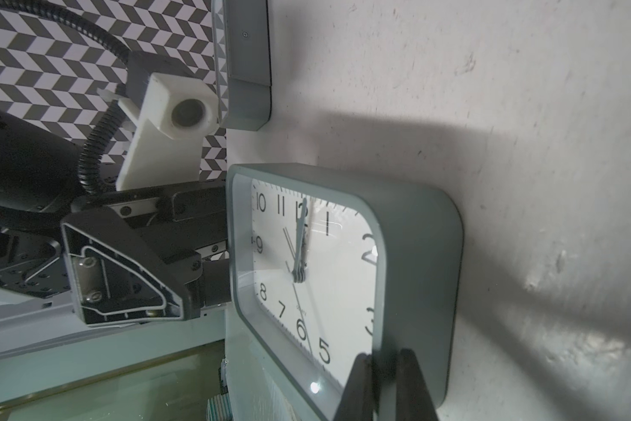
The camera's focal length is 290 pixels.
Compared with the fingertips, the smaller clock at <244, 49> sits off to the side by 11.5 cm left.
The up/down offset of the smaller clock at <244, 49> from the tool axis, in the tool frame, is 8.5 cm up.
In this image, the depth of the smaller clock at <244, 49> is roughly 28.4 cm.
